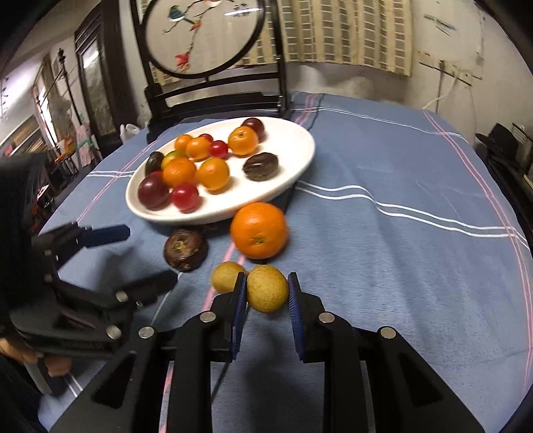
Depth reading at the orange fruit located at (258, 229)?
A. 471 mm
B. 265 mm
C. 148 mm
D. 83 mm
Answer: C
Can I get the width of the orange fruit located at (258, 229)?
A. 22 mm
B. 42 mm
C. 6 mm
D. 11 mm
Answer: B
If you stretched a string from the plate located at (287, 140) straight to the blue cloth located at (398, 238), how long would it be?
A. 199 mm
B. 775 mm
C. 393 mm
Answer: A
